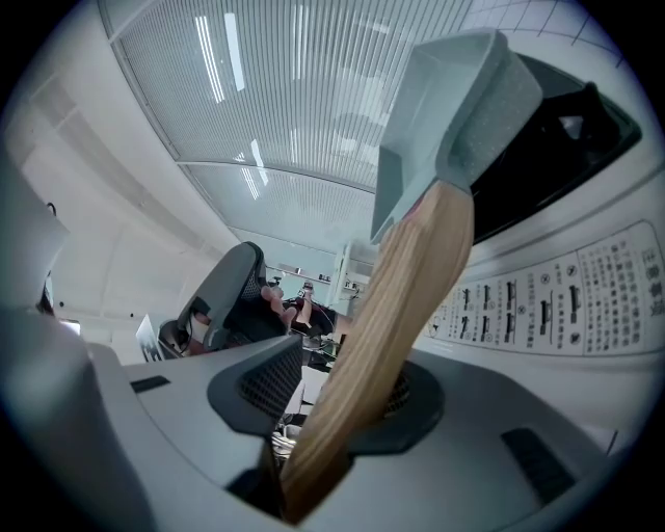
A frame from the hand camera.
Q1. How far is pixel column 225, row 135 from me, looking through this camera in cm? Don't use digits.
A1. sixty-seven centimetres

Q2. Depth of pixel column 188, row 315 from the viewer in cm? Don't use digits.
A2. eleven centimetres

Q3. Using depth, how far is pixel column 225, row 135 from pixel column 218, row 137 in cm? Don't use digits.
A3. seven centimetres

